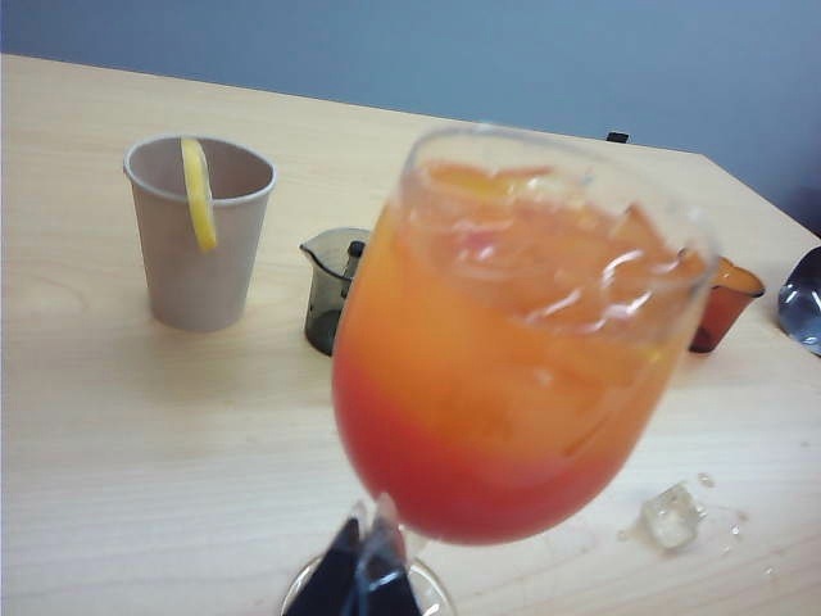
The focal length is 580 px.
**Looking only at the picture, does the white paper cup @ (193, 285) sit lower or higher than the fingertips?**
In the picture, the white paper cup @ (193, 285) appears higher than the fingertips.

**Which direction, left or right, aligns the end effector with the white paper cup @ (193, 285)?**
Left!

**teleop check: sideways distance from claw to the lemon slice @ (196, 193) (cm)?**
8.9 centimetres left.

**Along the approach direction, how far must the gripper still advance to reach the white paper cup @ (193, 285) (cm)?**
It's 21.6 centimetres.

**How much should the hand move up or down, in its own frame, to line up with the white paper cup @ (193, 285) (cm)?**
You'd move 6.2 centimetres down.

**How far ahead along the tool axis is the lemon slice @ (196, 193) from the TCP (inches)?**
7.0 inches in the pointing direction.

